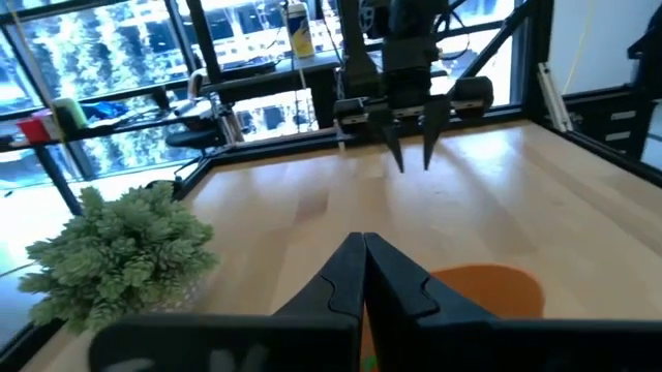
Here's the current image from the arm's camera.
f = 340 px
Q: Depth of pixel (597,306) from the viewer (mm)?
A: Looks like 274 millimeters.
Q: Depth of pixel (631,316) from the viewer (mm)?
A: Looks like 260 millimeters.
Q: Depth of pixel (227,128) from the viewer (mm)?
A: Looks like 2401 millimeters.
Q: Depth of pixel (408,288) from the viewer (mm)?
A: Looks like 71 millimeters.
